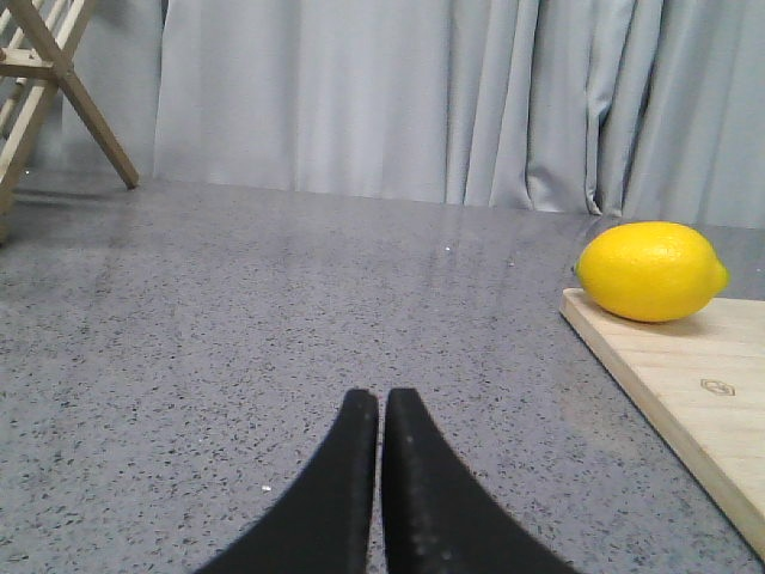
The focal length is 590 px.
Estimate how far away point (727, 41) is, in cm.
74.3
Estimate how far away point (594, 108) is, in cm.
71.1
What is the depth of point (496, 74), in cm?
71.5
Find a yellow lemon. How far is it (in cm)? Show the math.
Pixel: (652, 272)
Opposite edges: (652, 221), (652, 321)
Span in pixels = 321 − 221 = 100 px
Real span ≈ 6.4 cm
Distance from the camera = focal length × real span ÷ span in pixels = 590 × 6.4 ÷ 100 = 37.8 cm
